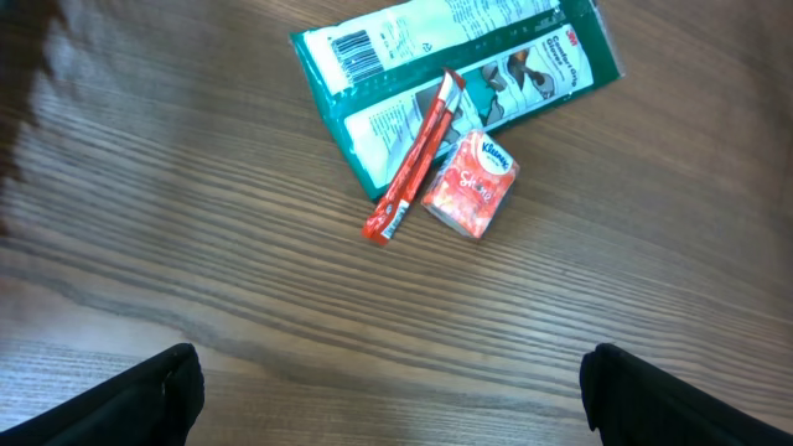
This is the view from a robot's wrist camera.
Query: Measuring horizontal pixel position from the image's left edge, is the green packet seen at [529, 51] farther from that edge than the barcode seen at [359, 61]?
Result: Yes.
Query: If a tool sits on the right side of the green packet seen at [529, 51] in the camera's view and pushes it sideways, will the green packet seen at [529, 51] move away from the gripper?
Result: No.
